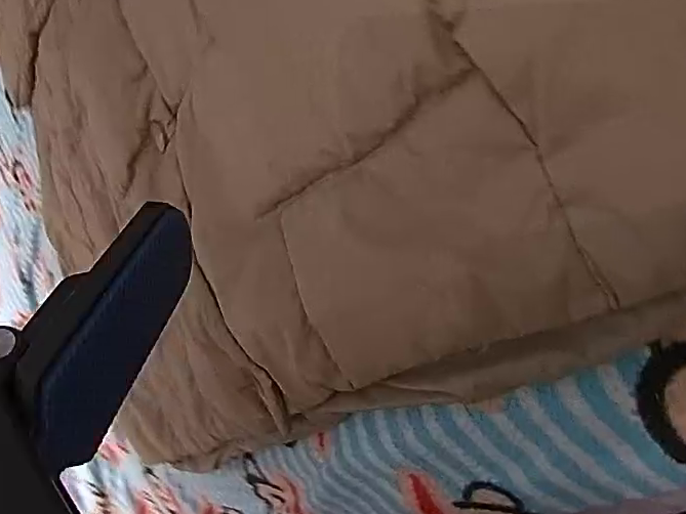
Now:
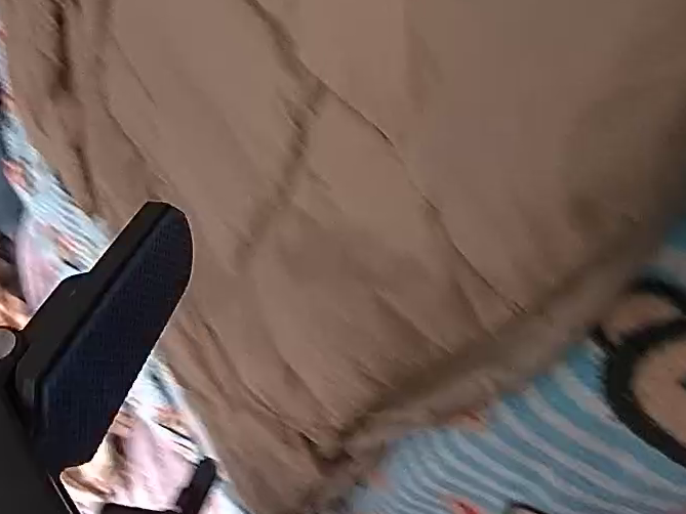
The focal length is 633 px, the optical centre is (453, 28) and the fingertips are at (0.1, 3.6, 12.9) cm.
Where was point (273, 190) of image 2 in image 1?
[349, 151]
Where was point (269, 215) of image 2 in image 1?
[329, 173]
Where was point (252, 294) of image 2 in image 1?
[278, 245]
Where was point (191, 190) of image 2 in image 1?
[225, 129]
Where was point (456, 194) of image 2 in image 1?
[609, 200]
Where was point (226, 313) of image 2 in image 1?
[236, 261]
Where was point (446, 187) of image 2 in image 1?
[598, 193]
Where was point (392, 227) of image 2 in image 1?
[497, 214]
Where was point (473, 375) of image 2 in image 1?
[537, 357]
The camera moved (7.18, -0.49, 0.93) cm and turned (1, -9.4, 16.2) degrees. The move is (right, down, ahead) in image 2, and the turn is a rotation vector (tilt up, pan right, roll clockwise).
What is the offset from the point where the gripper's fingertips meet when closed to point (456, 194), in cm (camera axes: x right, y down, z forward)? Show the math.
Match in image 1: (609, 200)
Lens distortion: small
Without the rotation = (609, 200) rotated by (-1, 9.4, -16.2) degrees = (772, 154)
Parallax in x = 772 − 456 = 316 px
Pixels from centre = 772 − 453 = 319 px
Depth = (focal length × move right − pixels from centre × move ahead) / parallax = (633 × 7.18 − 319 × 0.93) / 316 = (4544.94 − 296.67) / 316 = 4248.27 / 316 = 13.4 cm
Right of the camera = (x − centre x) × depth / focal length = (456 − 453) × 13.4 / 633 = 0.1 cm
Down from the camera = (y − centre y) × depth / focal length = (194 − 28) × 13.4 / 633 = 3.5 cm
From the fingertips = (right, down, depth) − fingertips = (0.1, 3.5, 13.4) − (0.1, 3.6, 12.9) = (0.0, -0.1, 0.5) cm
Between the fingers? yes
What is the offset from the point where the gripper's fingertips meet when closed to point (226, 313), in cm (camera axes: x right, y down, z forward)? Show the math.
Match in image 1: (236, 261)
Lens distortion: too large to triangulate
Depth ≈ 23.5 cm
Right of the camera ≈ -9.6 cm
Down from the camera ≈ 12.0 cm
From the fingertips = (right, down, depth) − fingertips = (-9.6, 12.0, 23.5) − (0.1, 3.6, 12.9) = (-9.7, 8.4, 10.6) cm
Between the fingers? no
